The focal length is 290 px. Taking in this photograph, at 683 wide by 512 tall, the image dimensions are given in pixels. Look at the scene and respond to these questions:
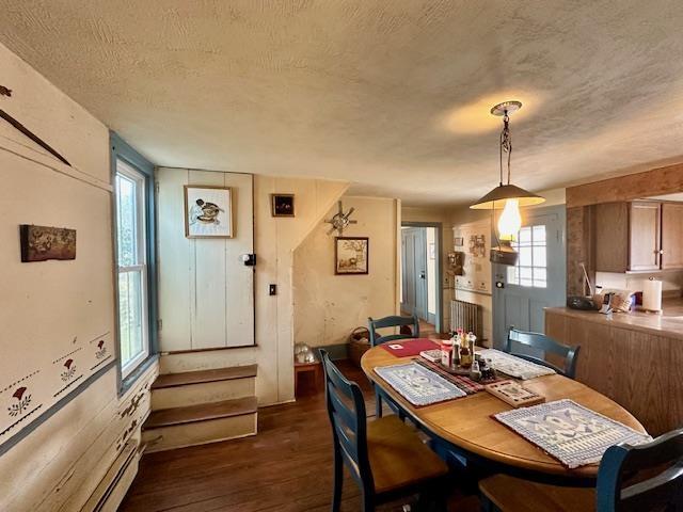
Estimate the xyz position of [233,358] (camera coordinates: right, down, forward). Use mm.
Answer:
(-1022, 972, 2738)

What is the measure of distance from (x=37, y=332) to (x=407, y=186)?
3092 mm

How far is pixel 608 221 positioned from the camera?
313cm

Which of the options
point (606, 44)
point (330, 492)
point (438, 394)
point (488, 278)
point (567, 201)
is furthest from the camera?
point (488, 278)

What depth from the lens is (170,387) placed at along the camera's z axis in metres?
2.39

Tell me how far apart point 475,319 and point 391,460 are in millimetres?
3670

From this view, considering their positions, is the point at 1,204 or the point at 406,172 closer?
the point at 1,204

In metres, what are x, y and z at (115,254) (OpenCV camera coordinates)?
(-1.42, -0.01, 1.83)

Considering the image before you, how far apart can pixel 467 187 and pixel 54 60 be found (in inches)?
133

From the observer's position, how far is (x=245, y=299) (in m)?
2.75

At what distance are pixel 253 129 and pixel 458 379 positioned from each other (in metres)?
1.85

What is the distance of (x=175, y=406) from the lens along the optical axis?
243 cm

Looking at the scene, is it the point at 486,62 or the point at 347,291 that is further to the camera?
the point at 347,291

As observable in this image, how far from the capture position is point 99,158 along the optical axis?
166 cm

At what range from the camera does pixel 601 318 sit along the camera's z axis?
268 centimetres

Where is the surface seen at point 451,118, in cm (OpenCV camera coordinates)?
(61, -76, 160)

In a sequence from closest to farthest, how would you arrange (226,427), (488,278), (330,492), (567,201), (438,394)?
(438,394)
(330,492)
(226,427)
(567,201)
(488,278)

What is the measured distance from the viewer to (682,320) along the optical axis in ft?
8.11

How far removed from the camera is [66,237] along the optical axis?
1.36 meters

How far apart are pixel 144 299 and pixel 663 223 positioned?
203 inches

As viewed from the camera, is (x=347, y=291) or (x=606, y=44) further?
(x=347, y=291)

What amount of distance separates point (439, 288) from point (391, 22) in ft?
15.5

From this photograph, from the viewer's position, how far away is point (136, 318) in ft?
7.77
